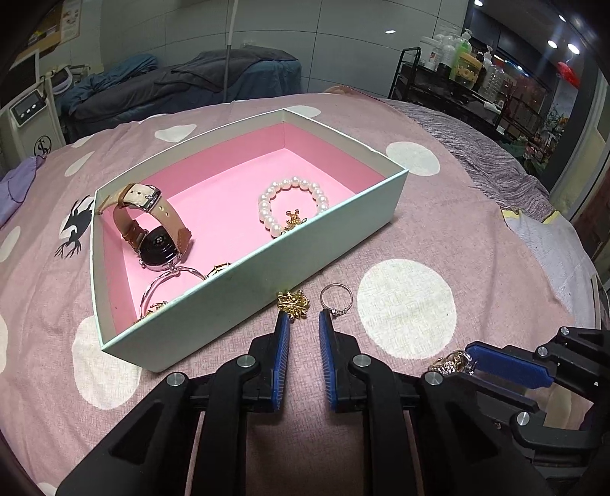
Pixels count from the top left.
**Question:** On the horizontal interval spanning the centers of the brown-strapped watch and the gold brooch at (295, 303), which end, left or right, is the gold brooch at?
A: left
B: right
**Answer:** B

**Question:** Which is more likely to get stuck when fed through a small hole, the brown-strapped watch or the gold brooch?
A: the brown-strapped watch
B: the gold brooch
**Answer:** A

**Question:** Nudge the brown-strapped watch a little leftward in the picture: are the gold brooch and the brown-strapped watch then further apart or closer together?
A: closer together
B: further apart
**Answer:** B

**Question:** For a product photo, which of the brown-strapped watch or the gold brooch would fit in the smaller light tent?
A: the gold brooch
B: the brown-strapped watch
**Answer:** A

